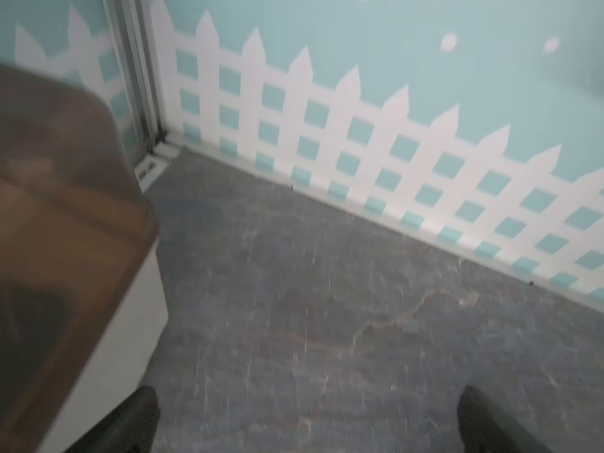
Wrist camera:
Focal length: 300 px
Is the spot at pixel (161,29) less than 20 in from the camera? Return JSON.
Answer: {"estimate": true}
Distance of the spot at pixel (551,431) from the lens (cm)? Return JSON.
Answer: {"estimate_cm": 30.4}
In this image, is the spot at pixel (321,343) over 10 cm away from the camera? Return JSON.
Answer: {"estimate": true}
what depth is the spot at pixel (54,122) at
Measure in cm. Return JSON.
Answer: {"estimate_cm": 11.7}
